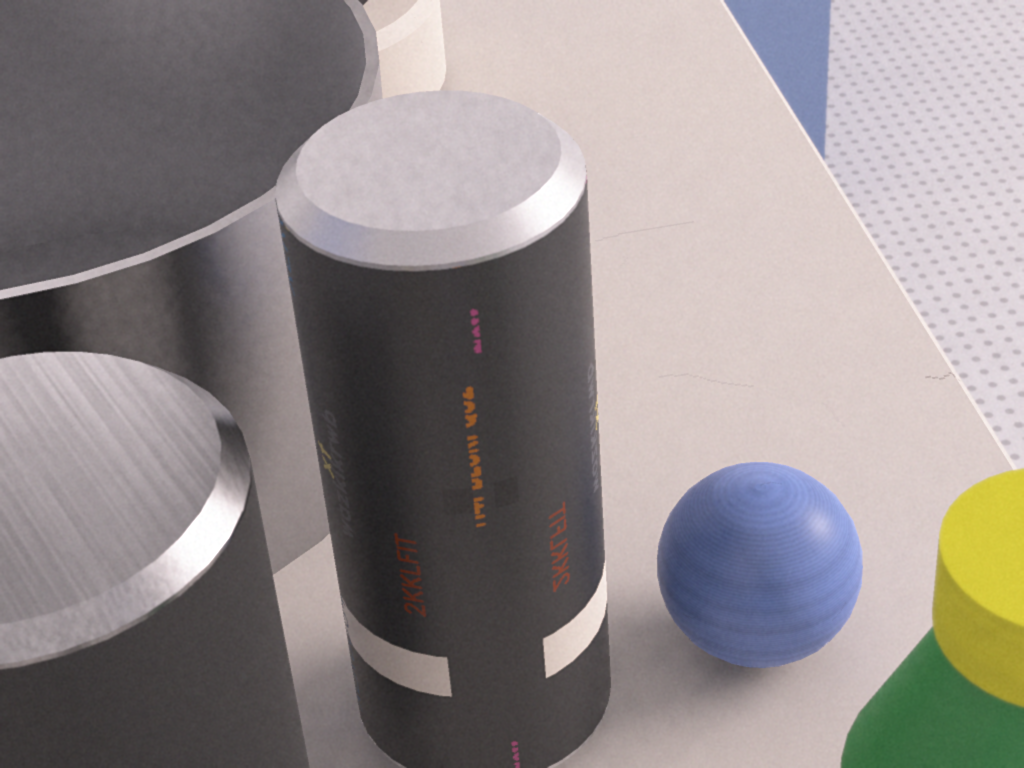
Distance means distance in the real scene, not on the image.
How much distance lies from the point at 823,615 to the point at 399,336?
0.121m

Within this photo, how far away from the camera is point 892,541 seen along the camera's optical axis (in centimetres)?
44.3

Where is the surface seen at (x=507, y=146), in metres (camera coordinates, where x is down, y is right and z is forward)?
(-0.040, -0.001, 0.331)

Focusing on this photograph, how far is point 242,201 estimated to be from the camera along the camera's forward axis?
0.543 metres

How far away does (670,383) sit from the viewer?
0.493m

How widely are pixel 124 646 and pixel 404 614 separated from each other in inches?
3.30

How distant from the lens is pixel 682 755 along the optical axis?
0.397 meters

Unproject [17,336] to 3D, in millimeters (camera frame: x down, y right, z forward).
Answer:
(-9, -96, 380)

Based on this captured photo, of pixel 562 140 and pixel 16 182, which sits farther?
pixel 16 182

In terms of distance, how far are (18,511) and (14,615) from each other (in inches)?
0.91

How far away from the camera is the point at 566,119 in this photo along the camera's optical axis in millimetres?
600

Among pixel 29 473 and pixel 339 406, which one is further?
pixel 339 406

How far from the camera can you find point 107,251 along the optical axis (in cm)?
55.0

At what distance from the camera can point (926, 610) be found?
1.394 ft

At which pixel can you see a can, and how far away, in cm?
(456, 421), 33.1 cm

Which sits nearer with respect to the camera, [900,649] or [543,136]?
[543,136]

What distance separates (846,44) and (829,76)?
85 millimetres

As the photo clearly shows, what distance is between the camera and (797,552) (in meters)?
0.388
